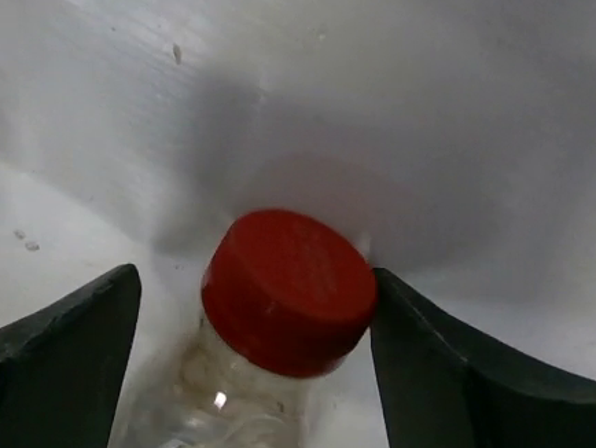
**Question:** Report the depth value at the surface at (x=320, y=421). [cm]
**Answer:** 18.4 cm

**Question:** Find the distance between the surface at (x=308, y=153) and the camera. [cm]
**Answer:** 12.6 cm

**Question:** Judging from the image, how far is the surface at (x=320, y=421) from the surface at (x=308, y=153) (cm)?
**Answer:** 10.1 cm

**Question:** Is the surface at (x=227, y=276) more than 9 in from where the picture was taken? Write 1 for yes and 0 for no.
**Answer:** 0

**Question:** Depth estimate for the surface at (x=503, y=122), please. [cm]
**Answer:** 11.5 cm

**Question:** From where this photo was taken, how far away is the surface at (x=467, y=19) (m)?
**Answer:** 0.104 m

